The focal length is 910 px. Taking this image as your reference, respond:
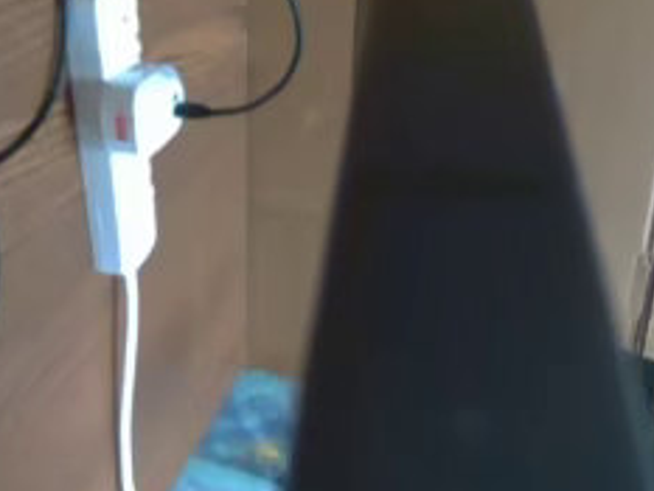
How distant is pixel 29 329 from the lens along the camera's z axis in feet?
1.912

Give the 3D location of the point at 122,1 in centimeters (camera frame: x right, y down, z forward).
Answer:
(-13.1, -15.7, 58.5)

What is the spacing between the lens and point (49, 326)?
60.7cm

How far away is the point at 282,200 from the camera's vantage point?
39.26 inches

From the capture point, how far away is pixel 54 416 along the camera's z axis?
2.069 ft

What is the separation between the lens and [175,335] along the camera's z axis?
0.844 m

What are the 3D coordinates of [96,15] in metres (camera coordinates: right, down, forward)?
(-0.141, -0.142, 0.562)

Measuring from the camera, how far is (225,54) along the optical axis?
2.846ft

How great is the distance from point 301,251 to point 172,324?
8.94 inches

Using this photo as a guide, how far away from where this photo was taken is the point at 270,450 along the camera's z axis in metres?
1.160

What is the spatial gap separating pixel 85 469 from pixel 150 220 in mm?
193

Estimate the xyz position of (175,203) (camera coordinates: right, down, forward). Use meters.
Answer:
(-0.130, -0.037, 0.796)

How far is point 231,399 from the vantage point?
113.7 cm

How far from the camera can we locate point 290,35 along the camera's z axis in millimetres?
918
